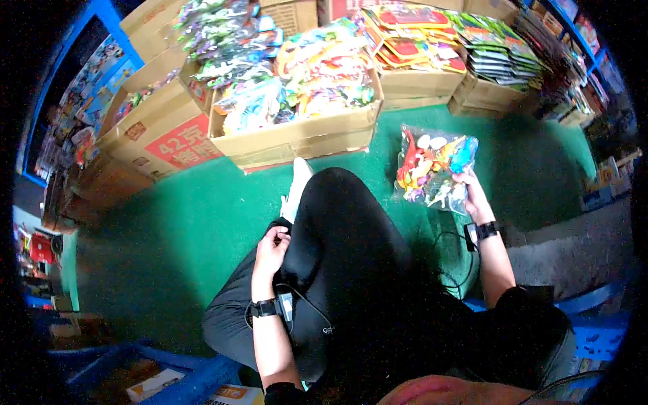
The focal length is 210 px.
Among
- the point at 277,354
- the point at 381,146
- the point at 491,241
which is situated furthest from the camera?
the point at 381,146

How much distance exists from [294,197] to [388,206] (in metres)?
0.31

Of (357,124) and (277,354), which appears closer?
(277,354)

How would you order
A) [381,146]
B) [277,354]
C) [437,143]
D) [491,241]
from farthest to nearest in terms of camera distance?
1. [381,146]
2. [437,143]
3. [491,241]
4. [277,354]

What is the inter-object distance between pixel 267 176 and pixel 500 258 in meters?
0.77

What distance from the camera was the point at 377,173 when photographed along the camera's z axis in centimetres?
72.9

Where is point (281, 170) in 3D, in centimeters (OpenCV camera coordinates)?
(-17.7, -13.5, 72.3)

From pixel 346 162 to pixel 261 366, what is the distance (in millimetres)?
674

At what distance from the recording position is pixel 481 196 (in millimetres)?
407

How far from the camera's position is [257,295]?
407mm

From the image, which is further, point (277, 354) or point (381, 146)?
point (381, 146)

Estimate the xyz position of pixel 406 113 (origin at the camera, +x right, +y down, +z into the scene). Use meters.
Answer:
(0.316, -0.398, 0.766)

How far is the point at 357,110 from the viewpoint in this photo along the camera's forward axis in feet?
1.68

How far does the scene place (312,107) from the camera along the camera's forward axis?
0.62 metres

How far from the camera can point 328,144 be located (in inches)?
25.29

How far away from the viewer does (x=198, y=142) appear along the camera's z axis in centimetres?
61.7

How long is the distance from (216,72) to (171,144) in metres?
0.31

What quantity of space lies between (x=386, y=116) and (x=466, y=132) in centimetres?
40.7

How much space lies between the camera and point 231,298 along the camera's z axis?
43.3 centimetres

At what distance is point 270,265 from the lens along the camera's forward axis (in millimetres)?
434

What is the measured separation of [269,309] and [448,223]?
2.105 feet

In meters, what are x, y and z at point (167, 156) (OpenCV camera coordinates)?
(-0.645, -0.205, 0.611)
